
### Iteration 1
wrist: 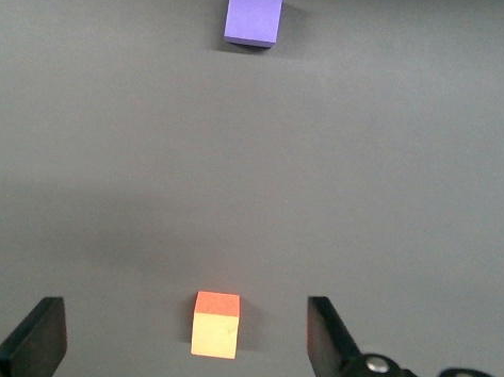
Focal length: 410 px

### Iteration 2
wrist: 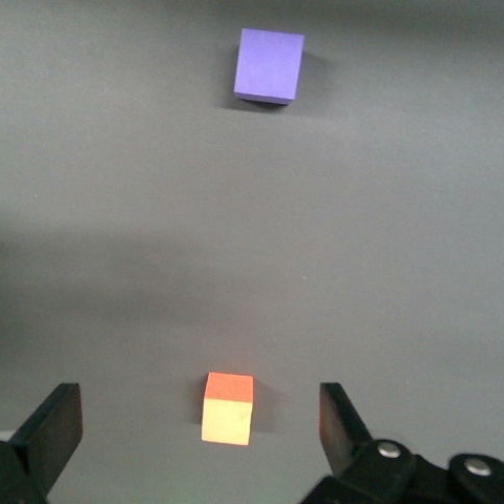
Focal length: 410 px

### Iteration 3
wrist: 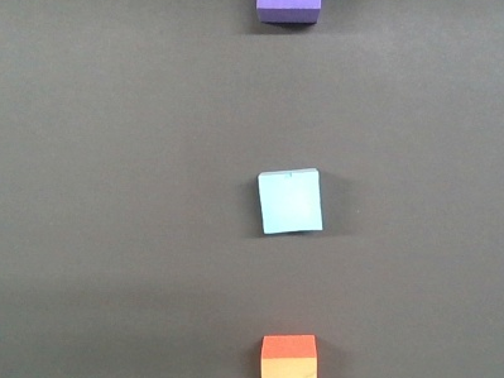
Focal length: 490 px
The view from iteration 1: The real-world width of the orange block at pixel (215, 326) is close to 6.2 cm.
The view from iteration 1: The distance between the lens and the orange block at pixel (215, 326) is 54.9 cm.
